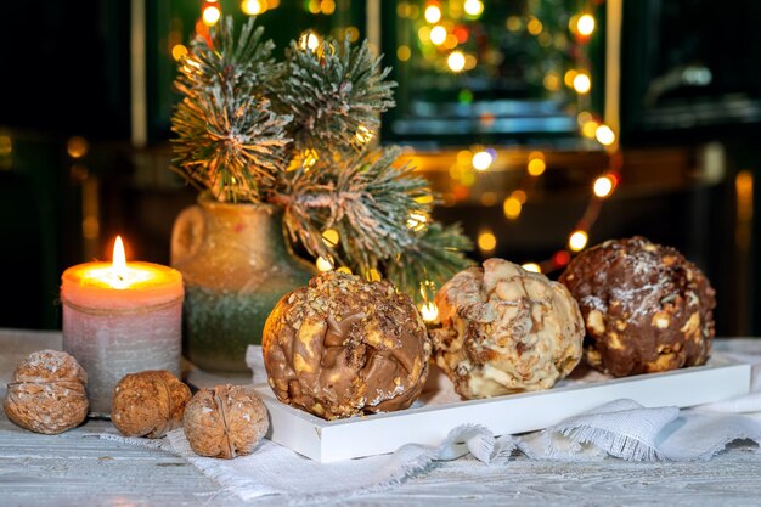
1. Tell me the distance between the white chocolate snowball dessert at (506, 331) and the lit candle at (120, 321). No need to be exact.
Around 19 cm.
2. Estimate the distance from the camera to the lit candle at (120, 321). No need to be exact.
Around 91 cm.
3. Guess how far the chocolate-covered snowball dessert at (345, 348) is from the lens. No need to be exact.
Around 85 cm.
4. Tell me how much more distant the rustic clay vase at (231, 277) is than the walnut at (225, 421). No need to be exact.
Around 14 cm.
